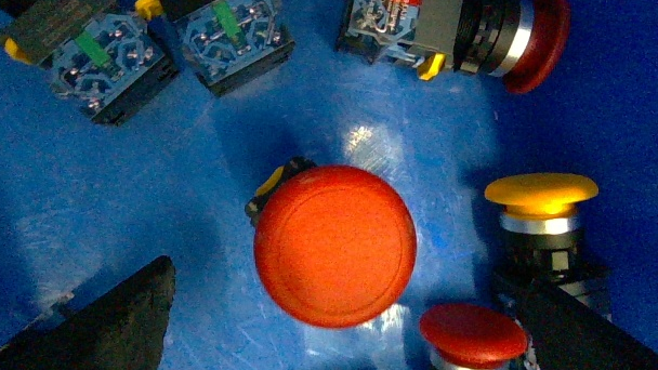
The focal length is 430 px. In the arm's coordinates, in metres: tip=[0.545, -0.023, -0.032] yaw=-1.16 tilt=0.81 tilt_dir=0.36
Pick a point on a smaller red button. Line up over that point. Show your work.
Smaller red button: at (472, 337)
Going straight down, the gripper lands at: (348, 275)
Error right in the image: about 0.053 m
Error up in the image: about -0.016 m
Image right, in the arm's axes = (cos(yaw), sin(yaw)) = (cos(-1.16), sin(-1.16)) = (0.399, -0.917)
Image up, in the arm's axes = (-sin(yaw), cos(yaw)) = (0.917, 0.399)
Move = error right * image right + error up * image up = 0.053 * (0.399, -0.917) + (-0.016) * (0.917, 0.399) = (0.006, -0.055) m
New position = tip + move = (0.545, -0.023) + (0.006, -0.055) = (0.551, -0.078) m
Distance to move = sqrt(0.006^2 + (-0.055)^2) = 0.055 m
Lined up before moving (within 0.02 m)? 0.055 >= 0.02, so no
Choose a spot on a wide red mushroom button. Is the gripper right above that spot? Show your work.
Wide red mushroom button: at (334, 245)
Going straight down, the gripper lands at: (348, 275)
Error right in the image: about -0.004 m
Error up in the image: about 0.006 m
Image right, in the arm's axes = (cos(yaw), sin(yaw)) = (cos(-1.16), sin(-1.16)) = (0.399, -0.917)
Image up, in the arm's axes = (-sin(yaw), cos(yaw)) = (0.917, 0.399)
Move = error right * image right + error up * image up = -0.004 * (0.399, -0.917) + 0.006 * (0.917, 0.399) = (0.004, 0.006) m
New position = tip + move = (0.545, -0.023) + (0.004, 0.006) = (0.549, -0.017) m
Distance to move = sqrt(0.004^2 + 0.006^2) = 0.007 m
Lined up (within 0.02 m)? 0.007 < 0.02, so yes
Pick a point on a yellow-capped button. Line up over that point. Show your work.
Yellow-capped button: at (540, 196)
Going straight down, the gripper lands at: (348, 275)
Error right in the image: about 0.075 m
Error up in the image: about 0.032 m
Image right, in the arm's axes = (cos(yaw), sin(yaw)) = (cos(-1.16), sin(-1.16)) = (0.399, -0.917)
Image up, in the arm's axes = (-sin(yaw), cos(yaw)) = (0.917, 0.399)
Move = error right * image right + error up * image up = 0.075 * (0.399, -0.917) + 0.032 * (0.917, 0.399) = (0.059, -0.056) m
New position = tip + move = (0.545, -0.023) + (0.059, -0.056) = (0.604, -0.079) m
Distance to move = sqrt(0.059^2 + (-0.056)^2) = 0.081 m
Lined up before moving (within 0.02 m)? 0.081 >= 0.02, so no
